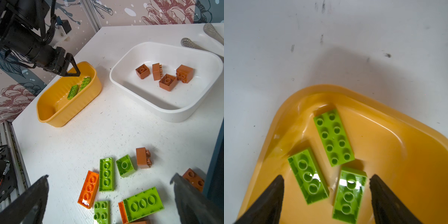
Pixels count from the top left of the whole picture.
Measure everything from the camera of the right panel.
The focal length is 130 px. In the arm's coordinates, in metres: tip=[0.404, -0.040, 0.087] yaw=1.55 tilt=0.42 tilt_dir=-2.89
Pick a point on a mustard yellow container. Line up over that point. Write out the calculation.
Mustard yellow container: pixel (400, 120)
Spot straight below the gripper: (331, 150)
Error right in the image ≈ 0.056 m
Error up in the image ≈ 0.043 m
Image right, in the arm's axes = (cos(yaw), sin(yaw)) = (cos(1.55), sin(1.55)) = (0.021, 1.000)
Image up, in the arm's axes = (-sin(yaw), cos(yaw)) = (-1.000, 0.021)
Move = error right × image right + error up × image up = 0.056 × (0.021, 1.000) + 0.043 × (-1.000, 0.021) = (-0.042, 0.057) m
Target = tip + move = (0.404, -0.040) + (-0.042, 0.057) = (0.362, 0.017) m
Distance to move = √((-0.042)² + 0.057²) = 0.071 m
Lined up before the move (within 0.02 m)? 0.071 ≥ 0.02, so no
